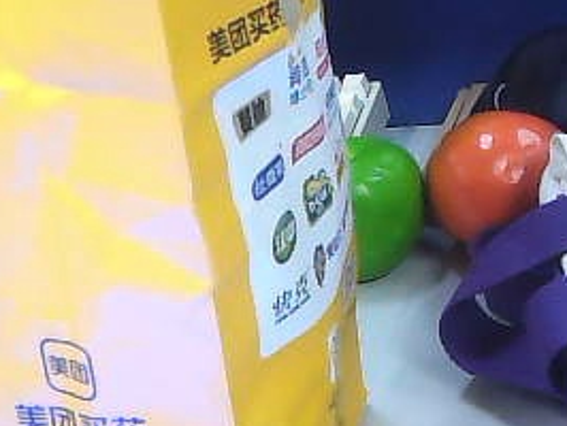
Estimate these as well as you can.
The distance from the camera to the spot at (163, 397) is 280 mm.
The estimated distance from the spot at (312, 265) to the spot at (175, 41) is 92 mm.
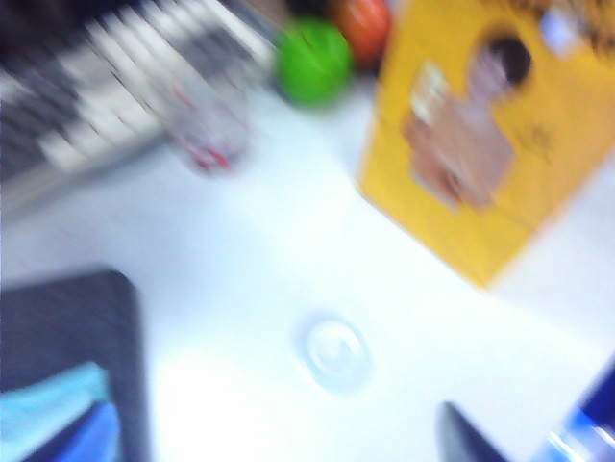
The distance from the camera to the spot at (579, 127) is 227 mm.
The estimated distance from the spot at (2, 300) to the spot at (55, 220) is 91 mm.
